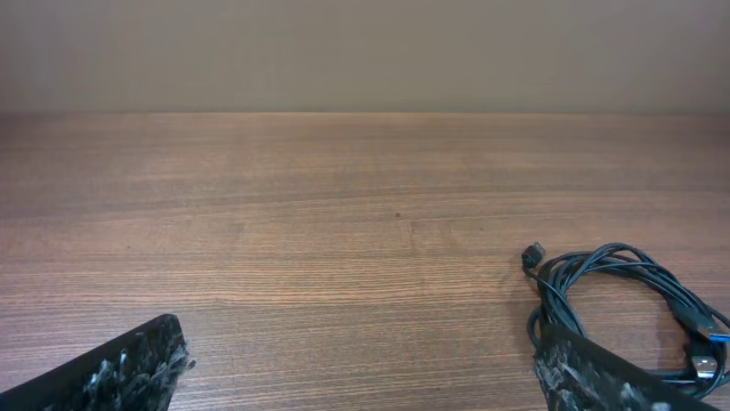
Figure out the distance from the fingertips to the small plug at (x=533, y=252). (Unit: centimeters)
27.3 centimetres.
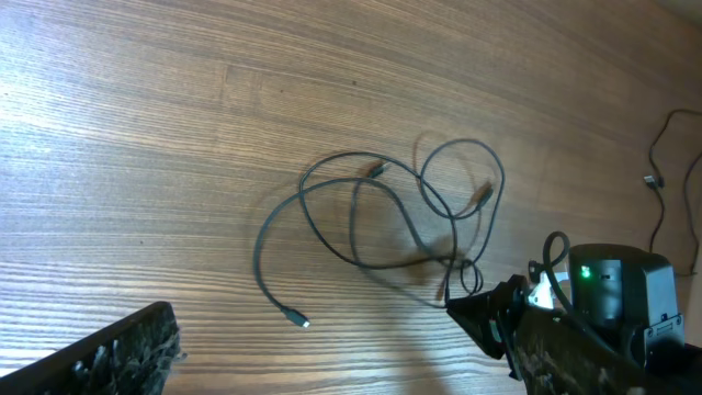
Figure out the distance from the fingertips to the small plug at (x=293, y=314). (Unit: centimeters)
34.7 centimetres.
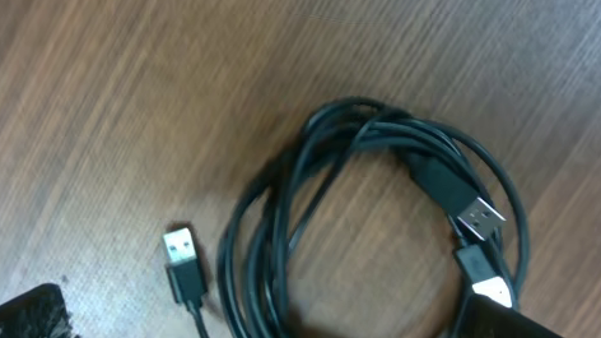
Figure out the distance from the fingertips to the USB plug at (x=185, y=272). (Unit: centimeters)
9.0 centimetres.
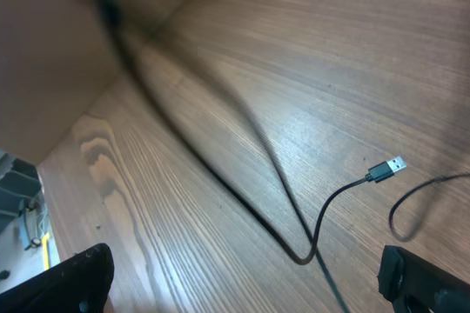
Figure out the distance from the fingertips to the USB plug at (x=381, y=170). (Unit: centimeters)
29.8 centimetres.
